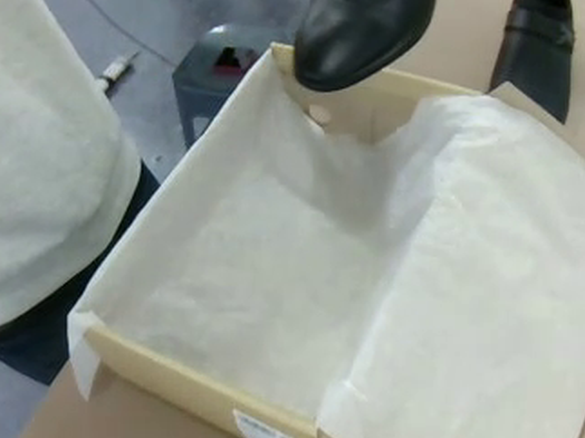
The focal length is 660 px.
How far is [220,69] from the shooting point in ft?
5.074

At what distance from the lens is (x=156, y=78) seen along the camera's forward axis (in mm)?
2216

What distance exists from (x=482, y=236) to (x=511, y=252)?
0.099ft

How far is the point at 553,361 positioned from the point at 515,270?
78mm

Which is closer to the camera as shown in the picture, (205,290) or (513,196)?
(513,196)

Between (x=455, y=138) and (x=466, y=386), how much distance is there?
0.658 ft

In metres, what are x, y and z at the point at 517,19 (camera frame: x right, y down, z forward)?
(0.247, -0.219, 0.671)

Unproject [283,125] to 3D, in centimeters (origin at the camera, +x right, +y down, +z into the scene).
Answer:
(-0.8, -9.5, 66.4)

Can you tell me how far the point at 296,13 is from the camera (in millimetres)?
2303

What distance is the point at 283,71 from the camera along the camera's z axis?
2.120ft

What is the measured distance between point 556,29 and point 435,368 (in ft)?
1.383

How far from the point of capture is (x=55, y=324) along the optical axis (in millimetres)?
734

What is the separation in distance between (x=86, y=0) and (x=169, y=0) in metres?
0.397

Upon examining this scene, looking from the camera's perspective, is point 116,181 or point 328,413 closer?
point 328,413

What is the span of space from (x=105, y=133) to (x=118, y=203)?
0.328ft

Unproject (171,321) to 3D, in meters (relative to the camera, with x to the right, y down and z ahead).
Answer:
(-0.110, 0.093, 0.586)

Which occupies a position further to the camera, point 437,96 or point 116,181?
point 116,181

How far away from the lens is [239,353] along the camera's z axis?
567mm

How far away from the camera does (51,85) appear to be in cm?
59.8

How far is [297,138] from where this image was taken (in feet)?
2.220

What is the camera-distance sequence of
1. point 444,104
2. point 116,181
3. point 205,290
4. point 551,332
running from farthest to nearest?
point 116,181, point 205,290, point 444,104, point 551,332

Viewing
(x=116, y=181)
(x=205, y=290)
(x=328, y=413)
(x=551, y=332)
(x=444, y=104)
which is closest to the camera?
(x=328, y=413)

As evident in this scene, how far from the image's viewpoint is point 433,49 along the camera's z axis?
777 mm
